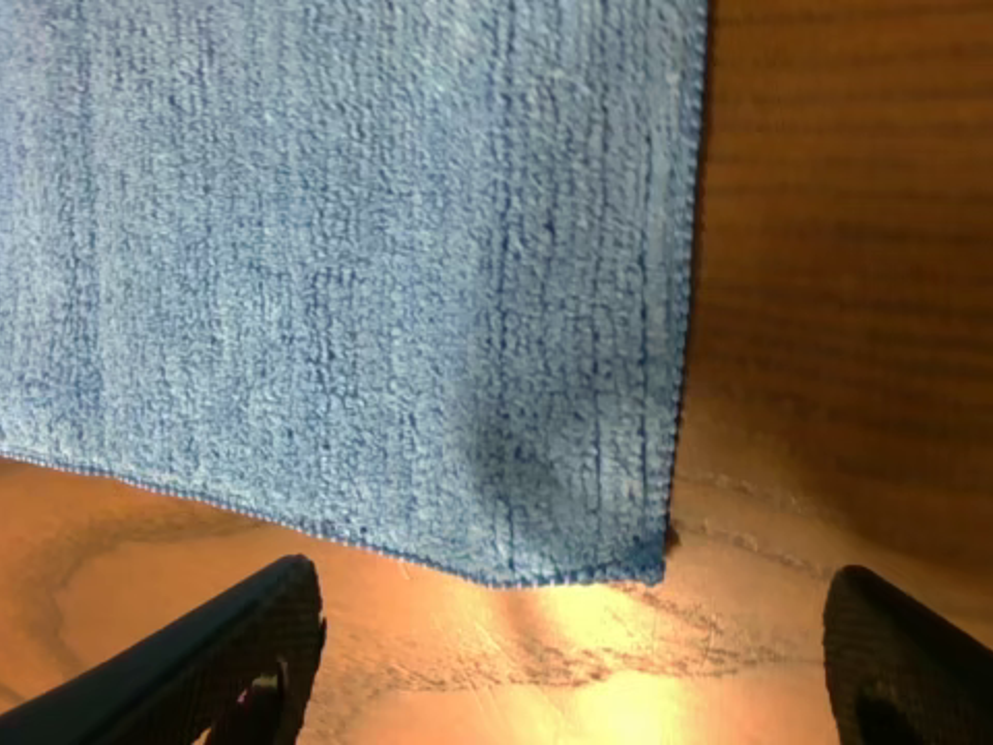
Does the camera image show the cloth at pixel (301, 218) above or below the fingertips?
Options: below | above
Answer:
above
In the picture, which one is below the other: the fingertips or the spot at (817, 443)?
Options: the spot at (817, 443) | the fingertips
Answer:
the fingertips
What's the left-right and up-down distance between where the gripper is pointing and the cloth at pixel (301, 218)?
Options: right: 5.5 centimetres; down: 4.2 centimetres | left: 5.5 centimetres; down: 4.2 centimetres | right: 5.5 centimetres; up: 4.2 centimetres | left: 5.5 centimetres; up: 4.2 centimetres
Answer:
left: 5.5 centimetres; up: 4.2 centimetres
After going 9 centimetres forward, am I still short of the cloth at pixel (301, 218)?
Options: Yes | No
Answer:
No
